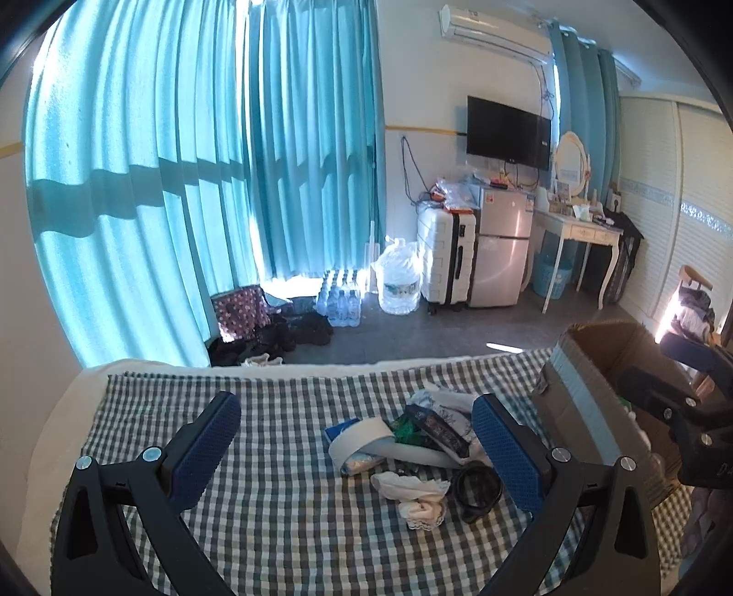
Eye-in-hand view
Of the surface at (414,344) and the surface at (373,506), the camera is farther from the surface at (414,344).
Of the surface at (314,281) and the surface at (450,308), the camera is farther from the surface at (314,281).
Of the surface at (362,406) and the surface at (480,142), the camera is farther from the surface at (480,142).
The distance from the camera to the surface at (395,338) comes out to 1.6 metres.
